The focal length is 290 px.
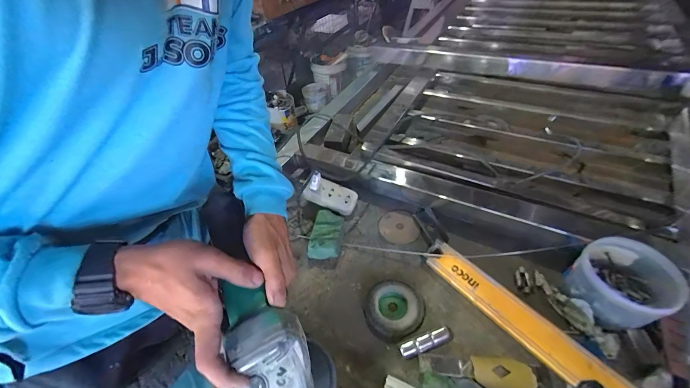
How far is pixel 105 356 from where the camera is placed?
391 mm

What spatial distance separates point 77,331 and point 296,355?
282 millimetres

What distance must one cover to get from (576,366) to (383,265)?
297 mm

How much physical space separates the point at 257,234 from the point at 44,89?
0.200 metres

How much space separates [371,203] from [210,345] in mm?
460

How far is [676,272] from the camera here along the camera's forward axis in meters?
0.401

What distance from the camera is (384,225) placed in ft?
2.012

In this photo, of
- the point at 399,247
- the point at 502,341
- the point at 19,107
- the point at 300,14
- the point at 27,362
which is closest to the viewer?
the point at 19,107

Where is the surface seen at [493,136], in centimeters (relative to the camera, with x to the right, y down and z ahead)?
(39.4, -15.2, 76.6)

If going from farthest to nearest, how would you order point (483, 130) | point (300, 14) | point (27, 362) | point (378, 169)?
point (300, 14) > point (483, 130) > point (378, 169) > point (27, 362)

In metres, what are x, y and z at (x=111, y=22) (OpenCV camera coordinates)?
(-0.148, -0.108, 0.184)

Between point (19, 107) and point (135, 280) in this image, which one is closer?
point (19, 107)

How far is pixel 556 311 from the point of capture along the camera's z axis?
46.7 cm

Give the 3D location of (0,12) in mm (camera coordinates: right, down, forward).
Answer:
(-176, -93, 148)

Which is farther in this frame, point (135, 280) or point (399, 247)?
point (399, 247)

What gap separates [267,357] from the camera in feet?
0.882

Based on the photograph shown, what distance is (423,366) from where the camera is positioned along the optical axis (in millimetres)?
418

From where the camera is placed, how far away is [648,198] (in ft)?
1.743

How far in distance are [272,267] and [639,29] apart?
60.87 inches

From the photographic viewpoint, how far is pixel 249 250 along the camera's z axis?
12.50 inches

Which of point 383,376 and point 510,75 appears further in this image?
point 510,75

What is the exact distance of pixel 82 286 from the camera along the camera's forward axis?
0.775 feet

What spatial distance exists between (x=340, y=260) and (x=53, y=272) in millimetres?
403
